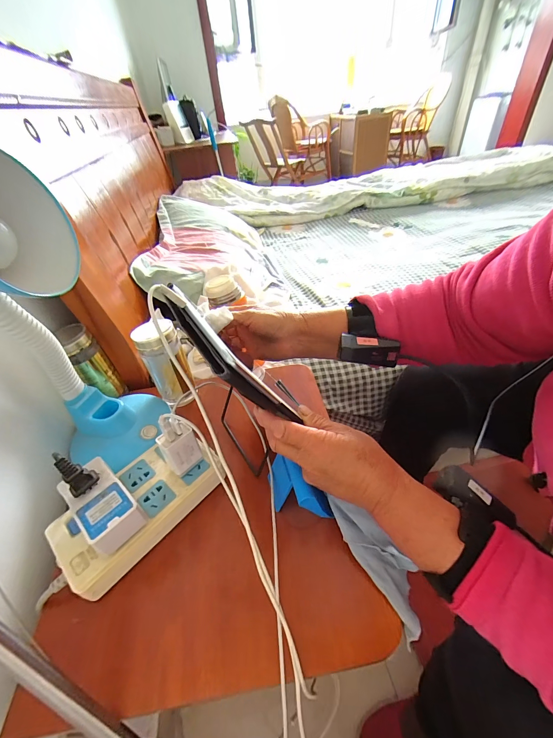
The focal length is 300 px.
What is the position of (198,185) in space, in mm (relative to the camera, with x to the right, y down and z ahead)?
(-369, -870, 1436)

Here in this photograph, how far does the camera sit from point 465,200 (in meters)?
1.252

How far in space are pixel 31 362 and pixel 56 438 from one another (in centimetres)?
10.9

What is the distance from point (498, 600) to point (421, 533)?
63 mm

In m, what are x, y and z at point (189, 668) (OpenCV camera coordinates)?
(-0.075, 0.261, 0.264)

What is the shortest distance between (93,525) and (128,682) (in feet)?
0.430

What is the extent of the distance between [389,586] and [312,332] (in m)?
0.280

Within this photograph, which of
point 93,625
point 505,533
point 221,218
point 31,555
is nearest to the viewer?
point 505,533

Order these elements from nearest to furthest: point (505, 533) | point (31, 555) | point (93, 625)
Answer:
point (505, 533), point (93, 625), point (31, 555)

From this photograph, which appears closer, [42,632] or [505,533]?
[505,533]

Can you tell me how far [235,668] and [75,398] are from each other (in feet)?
1.162

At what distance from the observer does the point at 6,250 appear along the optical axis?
25.4 centimetres

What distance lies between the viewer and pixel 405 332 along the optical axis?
35.5 centimetres

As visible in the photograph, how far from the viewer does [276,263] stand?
0.994 metres

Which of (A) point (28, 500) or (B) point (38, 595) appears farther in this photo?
(A) point (28, 500)

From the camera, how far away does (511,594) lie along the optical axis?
230 mm

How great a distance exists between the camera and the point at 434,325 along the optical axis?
34.9 centimetres

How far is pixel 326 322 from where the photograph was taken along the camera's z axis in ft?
1.253

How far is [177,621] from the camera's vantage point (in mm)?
291

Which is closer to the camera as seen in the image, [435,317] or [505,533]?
[505,533]

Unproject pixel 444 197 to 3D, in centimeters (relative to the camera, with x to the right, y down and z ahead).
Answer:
(69.8, -71.2, 125.5)

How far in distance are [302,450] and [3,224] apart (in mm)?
323

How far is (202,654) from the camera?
27.0 cm
